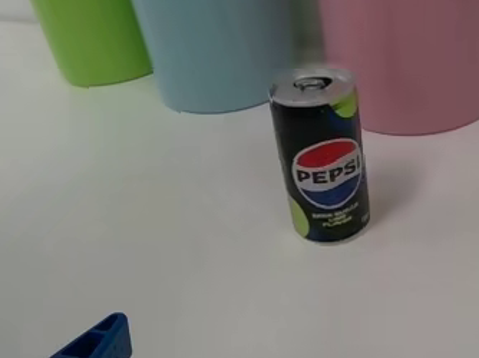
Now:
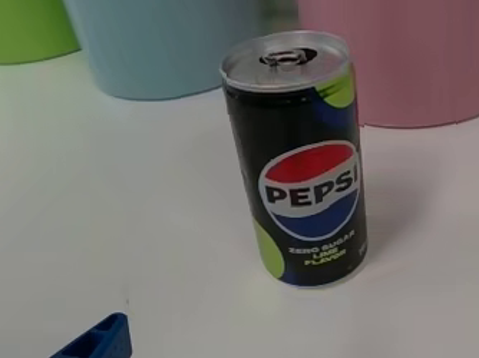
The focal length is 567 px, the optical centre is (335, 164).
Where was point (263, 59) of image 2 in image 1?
[295, 84]
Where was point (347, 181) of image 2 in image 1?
[352, 167]
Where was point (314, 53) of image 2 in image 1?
[330, 80]
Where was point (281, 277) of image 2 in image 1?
[307, 235]
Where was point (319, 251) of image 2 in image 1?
[332, 216]
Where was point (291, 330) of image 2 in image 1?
[313, 269]
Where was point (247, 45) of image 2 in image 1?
[285, 73]
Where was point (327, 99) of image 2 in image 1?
[337, 111]
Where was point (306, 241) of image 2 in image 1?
[323, 208]
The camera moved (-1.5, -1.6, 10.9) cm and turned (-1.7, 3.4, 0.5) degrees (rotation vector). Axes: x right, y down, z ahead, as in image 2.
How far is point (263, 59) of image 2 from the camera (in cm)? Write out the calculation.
In image 1: (295, 84)
Lens distortion: small
With the camera's turn undone = (295, 84) rotated by (1.7, -3.4, -0.5) degrees = (260, 67)
Shift in y = 67 − 59 = 8 px, too small to triangulate
Depth ≈ 22.2 cm
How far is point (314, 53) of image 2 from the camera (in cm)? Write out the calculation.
In image 1: (330, 80)
Lens distortion: small
With the camera's turn undone = (330, 80) rotated by (1.7, -3.4, -0.5) degrees = (295, 63)
Shift in x = 295 − 314 = -19 px
Pixels from centre = 295 − 335 = -40 px
Depth = (focal length × move right − pixels from centre × move ahead) / shift = (567 × (-1.5) − (-40) × 10.9) / (-19) = (-850.5 − (-436)) / (-19) = -414.5 / (-19) = 21.8 cm
